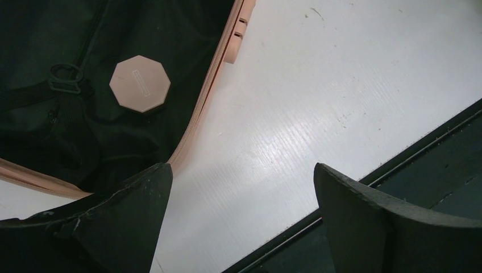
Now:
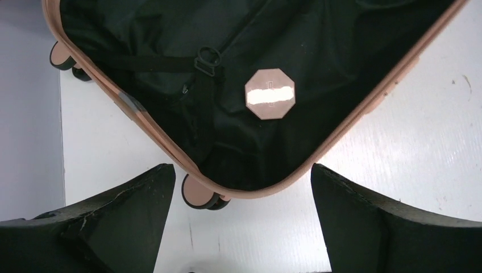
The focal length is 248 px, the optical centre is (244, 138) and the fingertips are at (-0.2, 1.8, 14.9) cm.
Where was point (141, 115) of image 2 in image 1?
out of view
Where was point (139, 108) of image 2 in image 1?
out of view
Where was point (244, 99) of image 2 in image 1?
[115, 99]
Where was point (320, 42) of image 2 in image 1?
[173, 18]
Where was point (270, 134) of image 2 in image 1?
[162, 125]
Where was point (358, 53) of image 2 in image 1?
[212, 16]
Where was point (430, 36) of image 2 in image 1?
out of view
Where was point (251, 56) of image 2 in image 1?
[113, 57]
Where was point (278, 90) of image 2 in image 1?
[147, 76]
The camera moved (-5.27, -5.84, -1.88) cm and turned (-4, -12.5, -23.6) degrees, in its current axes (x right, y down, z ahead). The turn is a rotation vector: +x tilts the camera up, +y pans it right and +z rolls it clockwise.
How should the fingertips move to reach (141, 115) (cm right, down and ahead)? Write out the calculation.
Match in image 1: out of view, so can't triangulate
Depth ≈ 27.0 cm
Right of the camera = (x − centre x) × depth ÷ focal length = (141 − 244) × 27.0 ÷ 248 = -11.2 cm
Down from the camera = (y − centre y) × depth ÷ focal length = (115 − 138) × 27.0 ÷ 248 = -2.5 cm
Offset = (right, down, depth) − fingertips = (-11.2, -2.5, 27.0) − (-0.2, 1.8, 14.9) = (-11.0, -4.3, 12.1) cm
Between the fingers? no
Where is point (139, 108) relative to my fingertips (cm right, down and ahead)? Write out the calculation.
Match in image 1: out of view, so can't triangulate
Depth ≈ 27.5 cm
Right of the camera = (x − centre x) × depth ÷ focal length = (139 − 244) × 27.5 ÷ 248 = -11.6 cm
Down from the camera = (y − centre y) × depth ÷ focal length = (108 − 138) × 27.5 ÷ 248 = -3.3 cm
Offset = (right, down, depth) − fingertips = (-11.6, -3.3, 27.5) − (-0.2, 1.8, 14.9) = (-11.4, -5.1, 12.6) cm
Between the fingers? no
